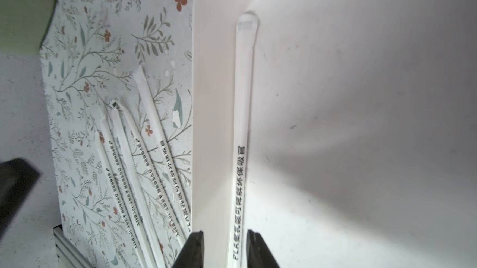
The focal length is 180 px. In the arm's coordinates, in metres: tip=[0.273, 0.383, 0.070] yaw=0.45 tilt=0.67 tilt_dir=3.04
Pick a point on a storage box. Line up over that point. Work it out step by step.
Storage box: at (360, 122)
Going straight down, the gripper lands at: (263, 205)
Gap right in the picture: about 0.054 m
Gap up in the picture: about 0.059 m
Picture right, in the arm's axes = (cos(yaw), sin(yaw)) = (cos(0.45), sin(0.45)) = (0.900, 0.435)
Picture up, in the arm's axes = (-sin(yaw), cos(yaw)) = (-0.435, 0.900)
Move = gap right * picture right + gap up * picture up = 0.054 * (0.900, 0.435) + 0.059 * (-0.435, 0.900) = (0.023, 0.077) m
Target = tip + move = (0.273, 0.383) + (0.023, 0.077) = (0.296, 0.460) m
Distance to move = sqrt(0.023^2 + 0.077^2) = 0.080 m
Lined up before the move (within 0.02 m)? 0.080 >= 0.02, so no
